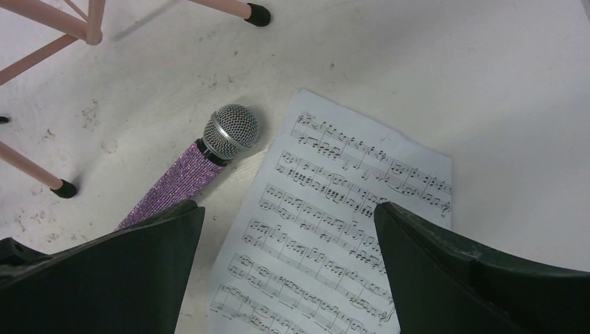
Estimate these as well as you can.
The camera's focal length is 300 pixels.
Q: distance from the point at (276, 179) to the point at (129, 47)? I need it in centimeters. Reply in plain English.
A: Taking depth into account, the point at (276, 179) and the point at (129, 47) are 23.7 cm apart.
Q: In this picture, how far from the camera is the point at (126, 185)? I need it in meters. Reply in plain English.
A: The point at (126, 185) has a depth from the camera of 0.366 m.
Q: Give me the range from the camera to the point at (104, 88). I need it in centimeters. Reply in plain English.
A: The point at (104, 88) is at a depth of 36.5 cm.
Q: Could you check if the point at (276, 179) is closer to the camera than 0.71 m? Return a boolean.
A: True
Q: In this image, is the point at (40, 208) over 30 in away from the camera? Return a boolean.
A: False
